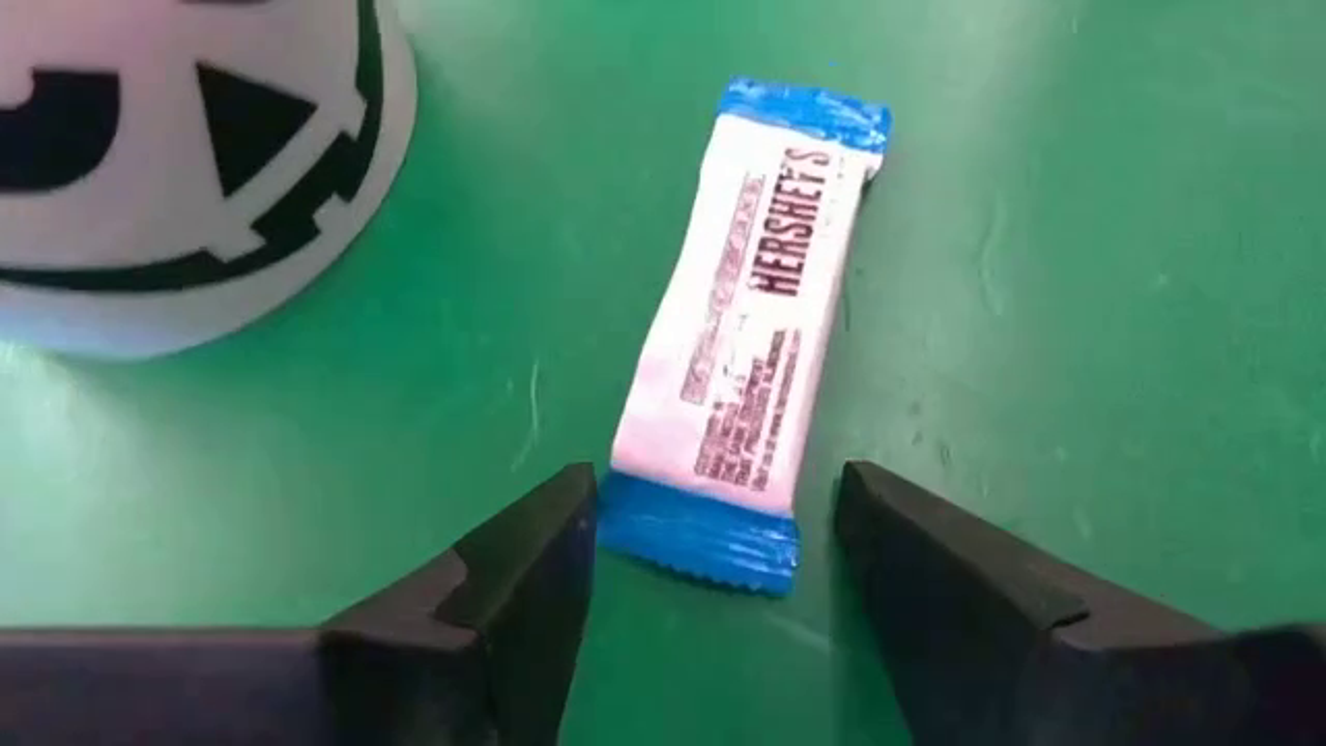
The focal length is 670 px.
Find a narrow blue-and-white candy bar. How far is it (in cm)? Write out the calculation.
Position in the image: (746, 332)
Endpoints: (657, 312), (823, 348)
Span in the image = √((823 − 657)² + (348 − 312)²) = 170 px
Actual span ≈ 2.7 cm
Depth = focal length × actual span ÷ span in the image = 670 × 2.7 ÷ 170 = 10.6 cm
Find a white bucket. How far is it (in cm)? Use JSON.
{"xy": [187, 187], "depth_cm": 10.3}
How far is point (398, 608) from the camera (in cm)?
6.0
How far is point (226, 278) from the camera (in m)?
0.12
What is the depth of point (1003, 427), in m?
0.11
